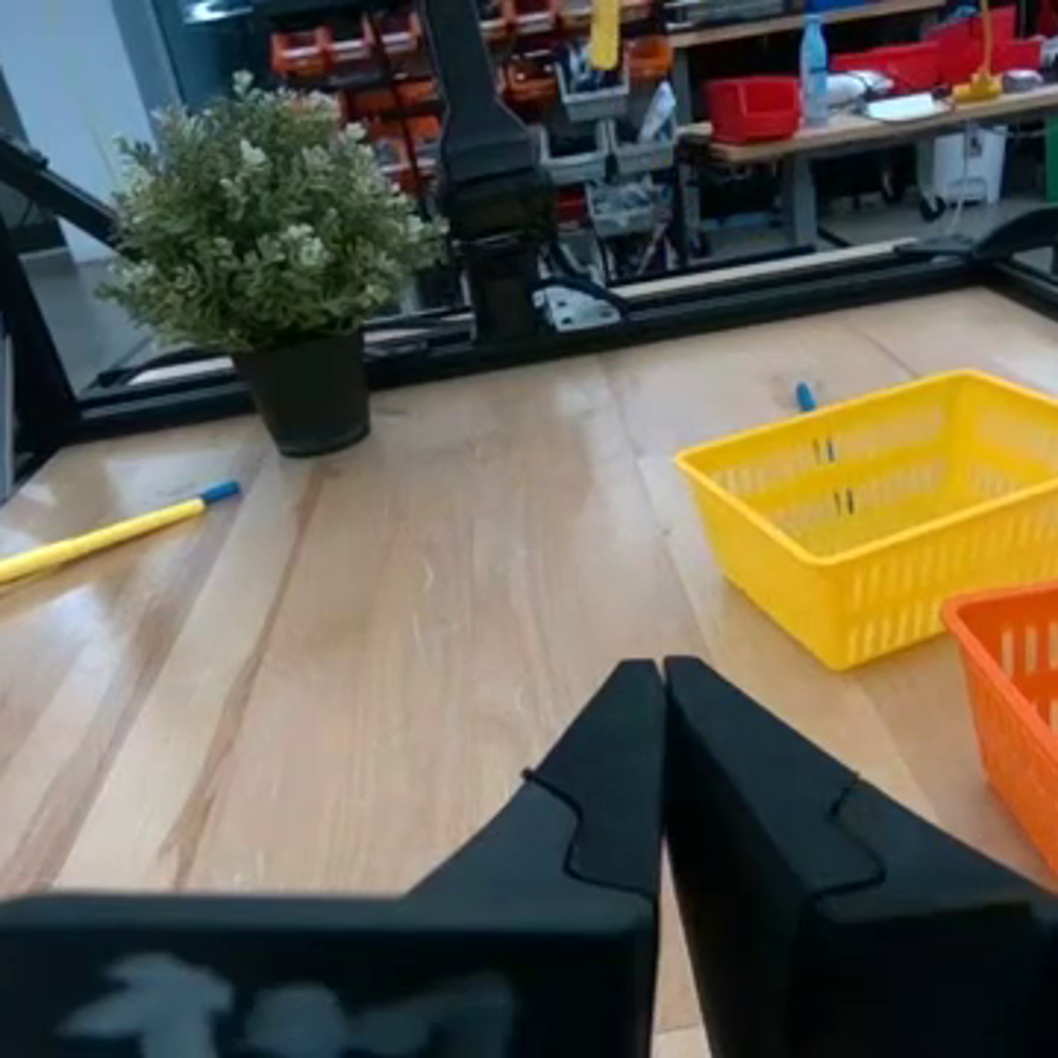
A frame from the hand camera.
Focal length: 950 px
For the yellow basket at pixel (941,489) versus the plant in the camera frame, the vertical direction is down.
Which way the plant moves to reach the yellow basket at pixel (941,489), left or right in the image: right.
